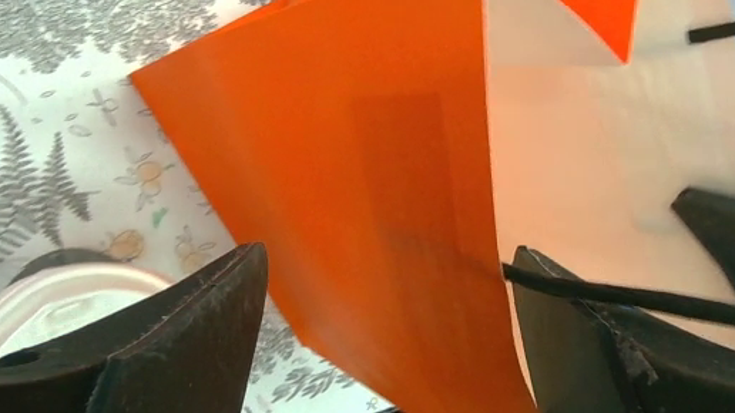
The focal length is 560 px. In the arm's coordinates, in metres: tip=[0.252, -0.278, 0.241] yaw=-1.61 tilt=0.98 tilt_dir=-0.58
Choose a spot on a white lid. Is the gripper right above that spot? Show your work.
White lid: at (59, 301)
Spot straight below the gripper: (163, 197)
Error right in the image ≈ -0.067 m
Error up in the image ≈ -0.024 m
Image right, in the arm's axes = (cos(yaw), sin(yaw)) = (cos(-1.61), sin(-1.61)) = (-0.039, -0.999)
Image up, in the arm's axes = (-sin(yaw), cos(yaw)) = (0.999, -0.039)
Move = error right × image right + error up × image up = -0.067 × (-0.039, -0.999) + (-0.024) × (0.999, -0.039) = (-0.021, 0.068) m
New position = tip + move = (0.252, -0.278) + (-0.021, 0.068) = (0.231, -0.210) m
Distance to move = √((-0.021)² + 0.068²) = 0.071 m
Lined up (within 0.02 m)? 0.071 ≥ 0.02, so no
